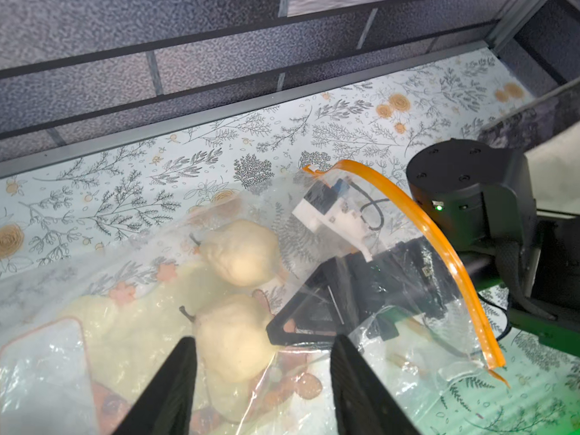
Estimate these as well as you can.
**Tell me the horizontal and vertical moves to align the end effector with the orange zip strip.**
16.4 cm right and 10.5 cm down, roughly.

